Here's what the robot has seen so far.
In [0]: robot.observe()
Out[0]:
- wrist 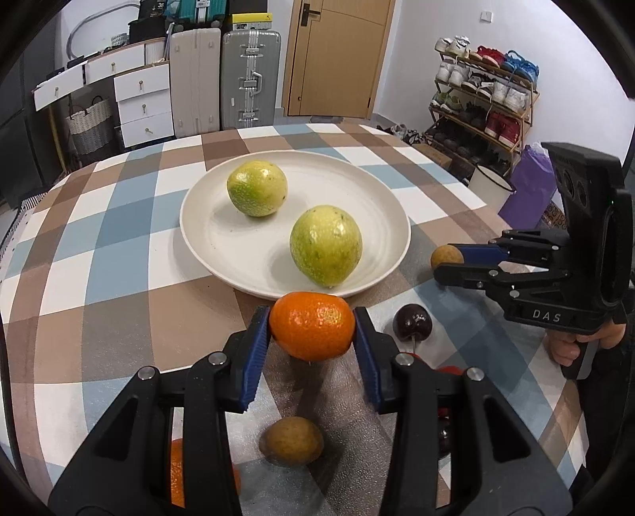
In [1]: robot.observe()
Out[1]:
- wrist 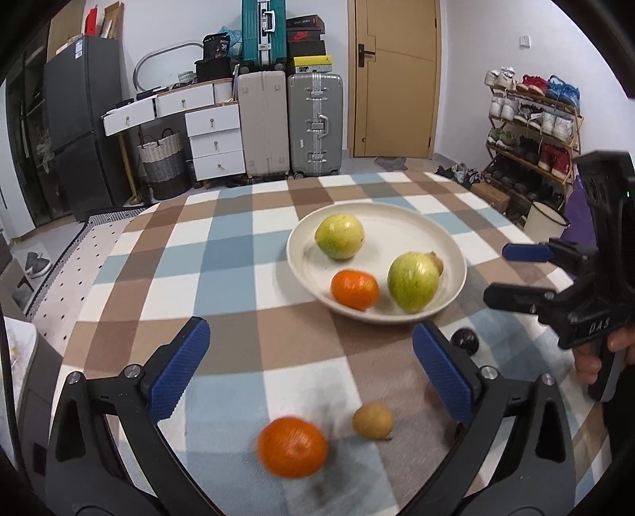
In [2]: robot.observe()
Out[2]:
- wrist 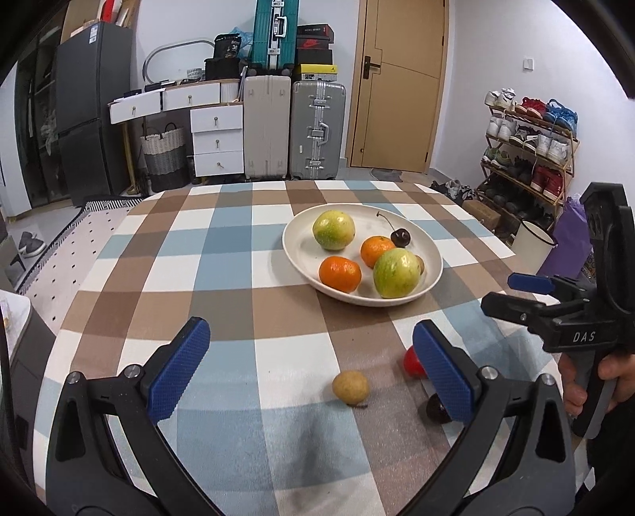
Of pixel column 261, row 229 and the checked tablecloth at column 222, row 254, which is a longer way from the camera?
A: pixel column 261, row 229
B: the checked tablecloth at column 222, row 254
A: pixel column 261, row 229
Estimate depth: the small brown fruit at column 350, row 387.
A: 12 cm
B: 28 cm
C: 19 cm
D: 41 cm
C: 19 cm
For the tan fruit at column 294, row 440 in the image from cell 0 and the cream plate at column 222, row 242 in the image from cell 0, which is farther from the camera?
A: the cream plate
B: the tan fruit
A: the cream plate
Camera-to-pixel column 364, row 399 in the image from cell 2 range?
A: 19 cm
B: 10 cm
A: 19 cm
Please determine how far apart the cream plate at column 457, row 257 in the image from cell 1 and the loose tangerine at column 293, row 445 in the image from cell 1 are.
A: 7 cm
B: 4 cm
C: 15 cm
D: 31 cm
D: 31 cm
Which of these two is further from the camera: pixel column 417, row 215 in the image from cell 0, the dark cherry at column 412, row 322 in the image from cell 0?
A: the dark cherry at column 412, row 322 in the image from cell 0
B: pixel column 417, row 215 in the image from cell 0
B: pixel column 417, row 215 in the image from cell 0
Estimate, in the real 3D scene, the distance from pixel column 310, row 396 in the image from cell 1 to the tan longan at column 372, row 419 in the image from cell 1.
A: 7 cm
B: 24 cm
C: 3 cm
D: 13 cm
A: 7 cm
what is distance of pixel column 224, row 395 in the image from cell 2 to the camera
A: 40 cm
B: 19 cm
B: 19 cm
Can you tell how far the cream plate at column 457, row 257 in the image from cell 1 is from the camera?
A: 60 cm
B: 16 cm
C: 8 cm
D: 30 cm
D: 30 cm
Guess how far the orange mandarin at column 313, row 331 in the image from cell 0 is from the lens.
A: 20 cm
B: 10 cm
B: 10 cm
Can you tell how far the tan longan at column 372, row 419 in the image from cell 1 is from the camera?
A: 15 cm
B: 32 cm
A: 15 cm
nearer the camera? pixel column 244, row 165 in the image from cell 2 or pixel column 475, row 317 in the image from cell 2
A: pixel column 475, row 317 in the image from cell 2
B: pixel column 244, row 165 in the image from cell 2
A: pixel column 475, row 317 in the image from cell 2
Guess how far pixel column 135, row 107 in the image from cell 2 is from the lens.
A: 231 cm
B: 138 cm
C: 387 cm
B: 138 cm
